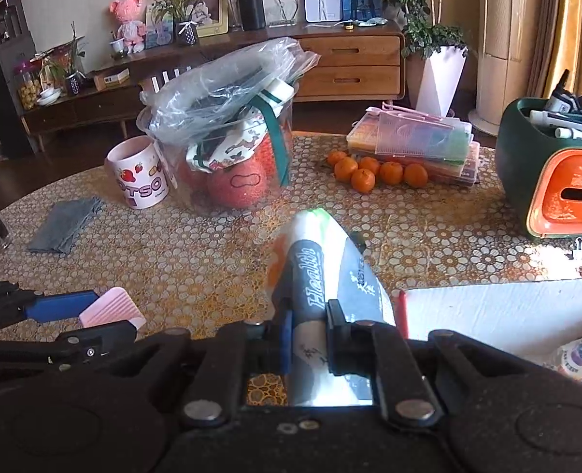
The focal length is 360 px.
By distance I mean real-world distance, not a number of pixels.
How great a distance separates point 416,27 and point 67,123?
2.136m

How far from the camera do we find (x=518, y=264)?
36.6cm

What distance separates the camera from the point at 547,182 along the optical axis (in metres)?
0.320

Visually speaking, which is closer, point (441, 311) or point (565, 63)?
point (441, 311)

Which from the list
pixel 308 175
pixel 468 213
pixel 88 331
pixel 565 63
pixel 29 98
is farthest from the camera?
pixel 29 98

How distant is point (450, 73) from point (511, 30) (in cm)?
38.1

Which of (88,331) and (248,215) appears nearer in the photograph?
(88,331)

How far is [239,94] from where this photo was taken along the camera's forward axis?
1.427 ft

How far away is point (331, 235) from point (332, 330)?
0.215ft

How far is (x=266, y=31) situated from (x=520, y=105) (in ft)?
5.192

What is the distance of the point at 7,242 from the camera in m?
0.535

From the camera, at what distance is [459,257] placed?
0.391m

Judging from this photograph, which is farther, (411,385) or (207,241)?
(207,241)

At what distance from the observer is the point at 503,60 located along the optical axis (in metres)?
1.260

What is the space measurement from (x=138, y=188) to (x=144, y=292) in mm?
187

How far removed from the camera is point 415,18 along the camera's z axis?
1.377 metres

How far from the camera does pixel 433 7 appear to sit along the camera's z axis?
134.9 cm

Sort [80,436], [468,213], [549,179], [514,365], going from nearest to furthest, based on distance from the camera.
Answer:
1. [80,436]
2. [514,365]
3. [549,179]
4. [468,213]

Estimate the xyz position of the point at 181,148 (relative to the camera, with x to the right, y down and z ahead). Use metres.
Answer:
(-0.150, -0.118, 0.466)

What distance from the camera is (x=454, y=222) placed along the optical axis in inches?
17.18

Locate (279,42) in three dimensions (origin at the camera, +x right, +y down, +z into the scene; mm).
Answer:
(-17, -247, 415)

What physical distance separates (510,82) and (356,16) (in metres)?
0.842

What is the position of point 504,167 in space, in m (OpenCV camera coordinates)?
(0.281, -0.089, 0.408)
